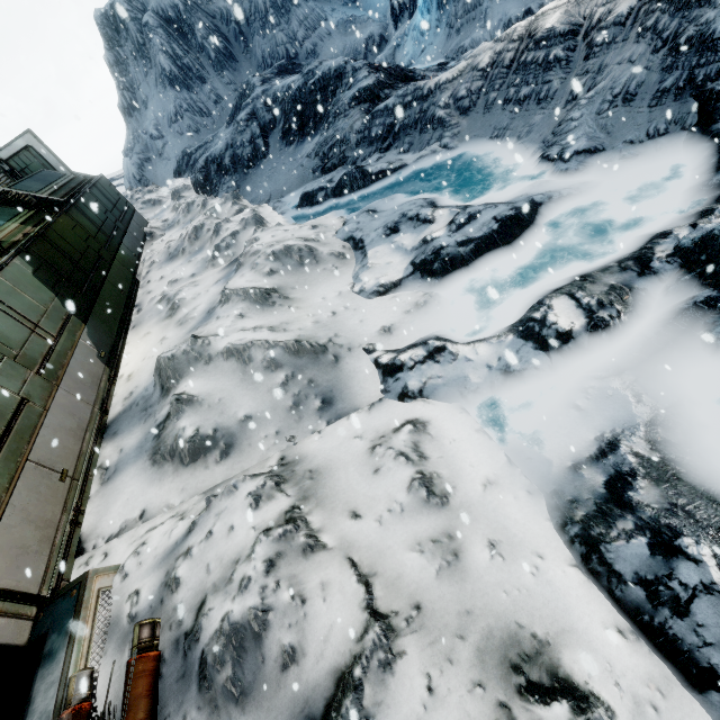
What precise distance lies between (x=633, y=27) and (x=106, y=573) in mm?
13869

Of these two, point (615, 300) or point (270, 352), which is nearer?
point (615, 300)

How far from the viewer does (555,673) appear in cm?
267

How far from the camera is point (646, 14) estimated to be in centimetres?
763

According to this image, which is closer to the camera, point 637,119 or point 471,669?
point 471,669

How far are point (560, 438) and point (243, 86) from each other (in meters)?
27.3

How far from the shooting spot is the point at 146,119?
29.6 metres

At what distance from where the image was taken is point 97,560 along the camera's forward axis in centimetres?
492

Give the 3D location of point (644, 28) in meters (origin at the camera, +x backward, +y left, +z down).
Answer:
(-7.54, -5.95, -6.94)

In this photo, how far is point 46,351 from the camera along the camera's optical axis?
6.97 meters

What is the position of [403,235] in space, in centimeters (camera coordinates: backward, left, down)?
(-830, -100, -287)

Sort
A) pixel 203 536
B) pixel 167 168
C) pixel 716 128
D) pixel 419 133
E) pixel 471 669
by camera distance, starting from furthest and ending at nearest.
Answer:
pixel 167 168
pixel 419 133
pixel 716 128
pixel 203 536
pixel 471 669

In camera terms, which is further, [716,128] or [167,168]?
[167,168]

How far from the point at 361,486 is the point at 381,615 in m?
1.42

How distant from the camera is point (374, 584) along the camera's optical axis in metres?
3.30

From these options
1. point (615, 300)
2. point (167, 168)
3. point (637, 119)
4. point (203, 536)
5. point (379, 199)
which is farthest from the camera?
point (167, 168)

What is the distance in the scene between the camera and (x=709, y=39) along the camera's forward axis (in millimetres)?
6312

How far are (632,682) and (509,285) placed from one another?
5.30 metres

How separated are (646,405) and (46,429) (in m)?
8.60

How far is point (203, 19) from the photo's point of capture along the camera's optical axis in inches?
1067

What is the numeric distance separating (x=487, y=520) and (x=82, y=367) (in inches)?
326

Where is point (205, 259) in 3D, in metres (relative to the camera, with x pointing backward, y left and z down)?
(-11.73, 5.04, -3.28)

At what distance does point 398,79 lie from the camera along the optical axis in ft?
46.6
